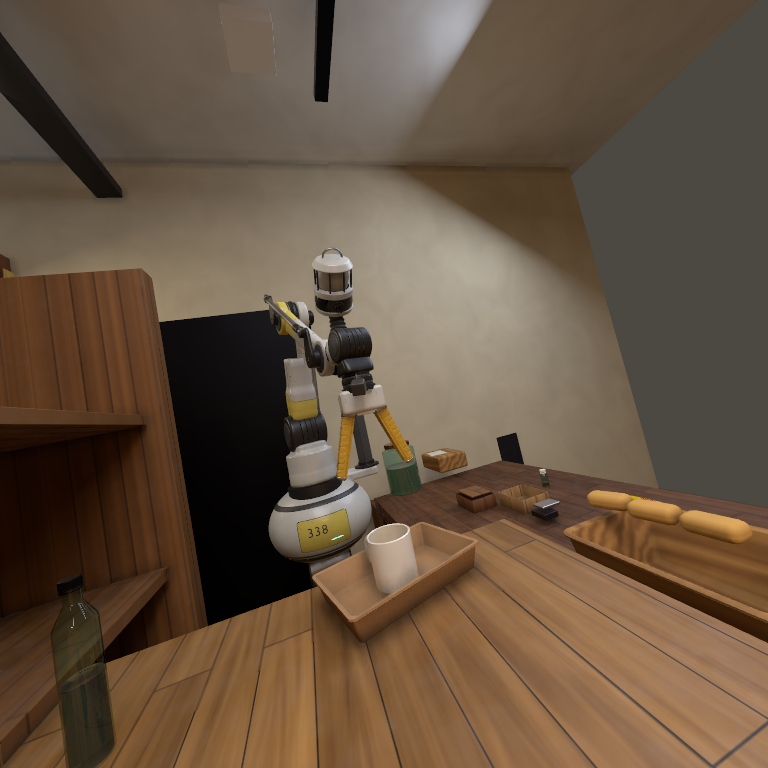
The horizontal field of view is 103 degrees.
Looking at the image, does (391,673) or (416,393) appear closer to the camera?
(391,673)

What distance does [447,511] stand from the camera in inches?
55.17

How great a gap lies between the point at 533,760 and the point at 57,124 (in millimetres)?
2827

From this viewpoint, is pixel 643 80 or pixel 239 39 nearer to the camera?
pixel 239 39

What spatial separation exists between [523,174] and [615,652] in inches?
149.07

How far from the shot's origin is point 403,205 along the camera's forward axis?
2652 millimetres

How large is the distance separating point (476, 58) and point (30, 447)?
2.99 meters

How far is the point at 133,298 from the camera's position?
0.95 meters

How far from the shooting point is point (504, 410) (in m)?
2.64

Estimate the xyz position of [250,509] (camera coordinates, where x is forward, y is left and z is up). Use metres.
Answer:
(1.726, 0.760, -0.714)

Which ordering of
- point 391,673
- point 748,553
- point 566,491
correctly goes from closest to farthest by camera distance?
1. point 391,673
2. point 748,553
3. point 566,491

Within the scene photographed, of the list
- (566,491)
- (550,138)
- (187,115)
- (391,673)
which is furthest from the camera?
(550,138)

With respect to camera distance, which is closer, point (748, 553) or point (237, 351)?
point (748, 553)

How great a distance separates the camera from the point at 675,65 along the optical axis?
2309 mm

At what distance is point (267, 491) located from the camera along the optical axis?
176.0 cm

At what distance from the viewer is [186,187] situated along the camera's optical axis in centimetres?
221.5

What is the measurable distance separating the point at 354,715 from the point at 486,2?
2901 mm

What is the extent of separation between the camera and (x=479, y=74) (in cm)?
206.1

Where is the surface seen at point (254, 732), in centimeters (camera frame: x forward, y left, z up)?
(36.5, 15.6, -42.0)

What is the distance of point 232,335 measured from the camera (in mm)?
1823

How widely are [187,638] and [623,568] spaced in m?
0.86

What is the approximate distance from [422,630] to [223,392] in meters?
1.67

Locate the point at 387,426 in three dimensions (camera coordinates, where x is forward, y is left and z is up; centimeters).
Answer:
(60.9, -0.7, -8.5)
